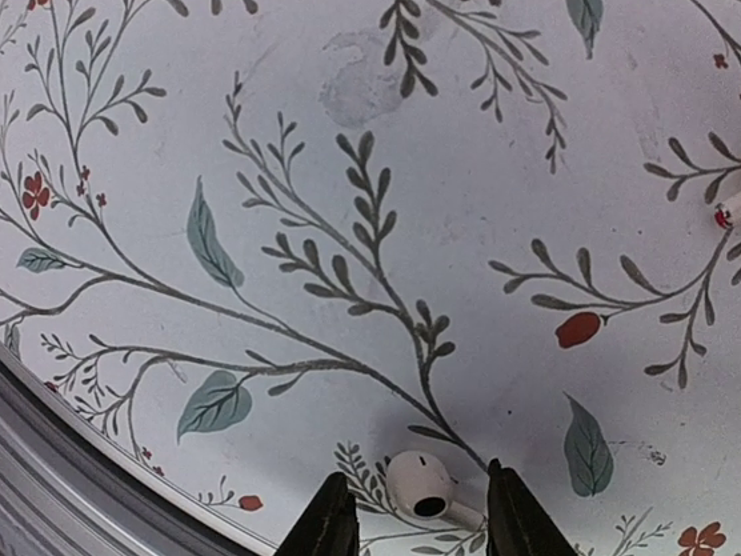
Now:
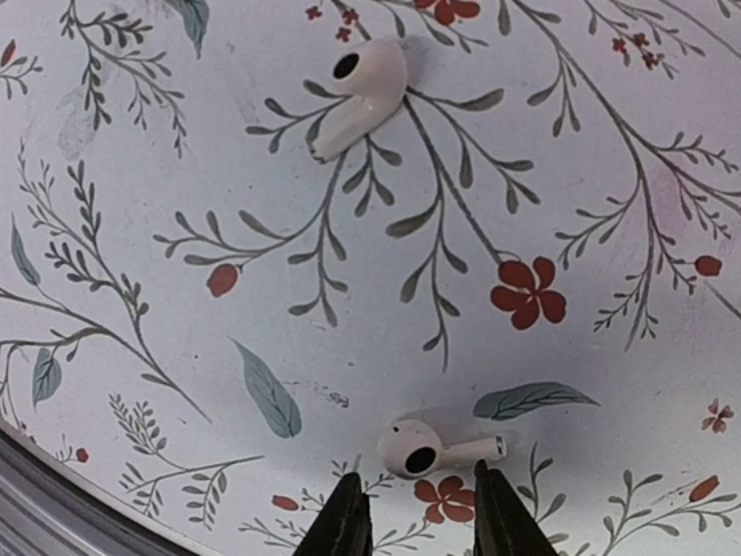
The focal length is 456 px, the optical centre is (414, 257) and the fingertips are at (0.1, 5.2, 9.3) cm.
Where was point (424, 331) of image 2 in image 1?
out of view
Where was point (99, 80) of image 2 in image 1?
[416, 31]
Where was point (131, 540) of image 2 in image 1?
out of view
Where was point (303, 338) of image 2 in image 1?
[648, 398]
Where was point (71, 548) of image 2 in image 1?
out of view
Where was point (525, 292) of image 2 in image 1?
out of view
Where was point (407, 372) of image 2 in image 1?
[723, 432]
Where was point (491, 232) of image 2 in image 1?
out of view
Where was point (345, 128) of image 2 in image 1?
out of view
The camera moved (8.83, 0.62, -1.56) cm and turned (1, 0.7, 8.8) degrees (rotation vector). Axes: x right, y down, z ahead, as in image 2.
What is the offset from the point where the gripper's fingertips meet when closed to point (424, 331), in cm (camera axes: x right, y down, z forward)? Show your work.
In image 1: out of view, so can't triangulate
Depth by eye ≈ 10.9 cm
Right of the camera = (x - centre x) × depth / focal length = (424 - 414) × 10.9 / 456 = 0.2 cm
Down from the camera = (y - centre y) × depth / focal length = (331 - 257) × 10.9 / 456 = 1.8 cm
From the fingertips = (right, down, depth) - fingertips = (0.2, 1.8, 10.9) - (0.1, 5.2, 9.3) = (0.1, -3.4, 1.6) cm
Would the fingertips close on that exact spot? no
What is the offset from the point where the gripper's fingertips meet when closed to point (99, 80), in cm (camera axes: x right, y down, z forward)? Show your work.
In image 1: (416, 31)
Lens distortion: too large to triangulate
Depth by eye ≈ 10.9 cm
Right of the camera ≈ -9.7 cm
Down from the camera ≈ -5.4 cm
From the fingertips = (right, down, depth) - fingertips = (-9.7, -5.4, 10.9) - (0.1, 5.2, 9.3) = (-9.8, -10.6, 1.6) cm
Would the fingertips close on that exact spot? no
